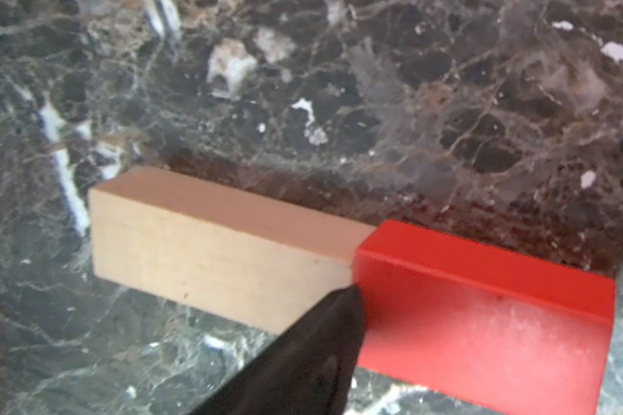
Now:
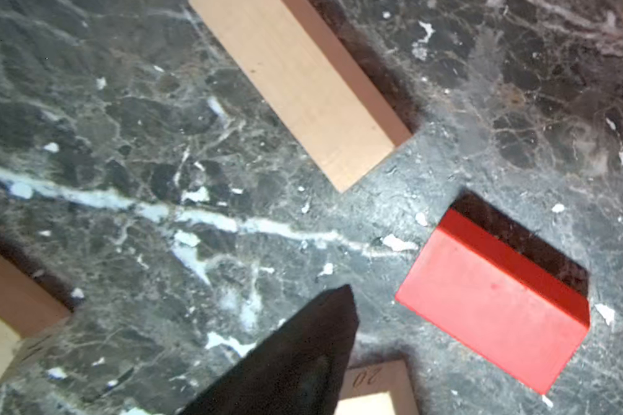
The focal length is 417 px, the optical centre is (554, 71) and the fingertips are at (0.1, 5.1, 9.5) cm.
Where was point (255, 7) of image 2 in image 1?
[139, 231]
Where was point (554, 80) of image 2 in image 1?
[461, 37]
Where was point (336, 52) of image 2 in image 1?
[245, 207]
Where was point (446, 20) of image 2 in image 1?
[311, 80]
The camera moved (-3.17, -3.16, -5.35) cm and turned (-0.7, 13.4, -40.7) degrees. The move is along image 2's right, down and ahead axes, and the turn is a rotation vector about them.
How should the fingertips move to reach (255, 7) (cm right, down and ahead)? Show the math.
Match in image 1: (139, 231)
Lens distortion: small
Corrected for the turn = (139, 231) rotated by (0.7, -13.4, 40.7) degrees = (-122, -180)
Parallax in x = -122 - 255 = -377 px
Pixels from centre = -122 - 554 = -676 px
Depth = (focal length × move right - pixels from centre × move ahead) / parallax = (417 × (-3.17) - (-676) × (-5.35)) / (-377) = (-1321.89 - 3616.6) / (-377) = -4938.49 / (-377) = 13.1 cm
Right of the camera = (x - centre x) × depth / focal length = (255 - 554) × 13.1 / 417 = -9.4 cm
Down from the camera = (y - centre y) × depth / focal length = (7 - 71) × 13.1 / 417 = -2.0 cm
Offset = (right, down, depth) - fingertips = (-9.4, -2.0, 13.1) - (0.1, 5.1, 9.5) = (-9.5, -7.1, 3.6) cm
Between the fingers? no
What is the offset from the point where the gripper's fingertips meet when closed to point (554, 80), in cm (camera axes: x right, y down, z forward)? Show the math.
Match in image 1: (461, 37)
Lens distortion: small
Corrected for the turn = (461, 37) rotated by (0.7, -13.4, 40.7) degrees = (411, -62)
Parallax in x = 411 - 554 = -143 px
Pixels from centre = 411 - 554 = -143 px
Depth = (focal length × move right - pixels from centre × move ahead) / parallax = (417 × (-3.17) - (-143) × (-5.35)) / (-143) = (-1321.89 - 765.05) / (-143) = -2086.94 / (-143) = 14.6 cm
Right of the camera = (x - centre x) × depth / focal length = (554 - 554) × 14.6 / 417 = 0.0 cm
Down from the camera = (y - centre y) × depth / focal length = (80 - 71) × 14.6 / 417 = 0.3 cm
Offset = (right, down, depth) - fingertips = (0.0, 0.3, 14.6) - (0.1, 5.1, 9.5) = (-0.1, -4.8, 5.1) cm
Between the fingers? no
